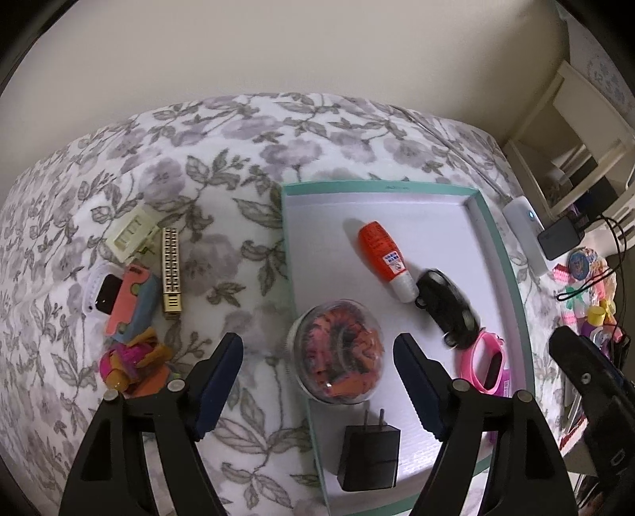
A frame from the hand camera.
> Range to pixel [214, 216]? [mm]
Somewhere near 220mm.
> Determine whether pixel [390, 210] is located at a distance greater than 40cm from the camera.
no
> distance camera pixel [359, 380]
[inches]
About 5.5in from the camera.
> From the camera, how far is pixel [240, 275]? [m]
Close to 0.203m.
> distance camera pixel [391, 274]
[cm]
The camera is 19.6cm from pixel [391, 274].
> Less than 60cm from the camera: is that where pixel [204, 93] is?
yes
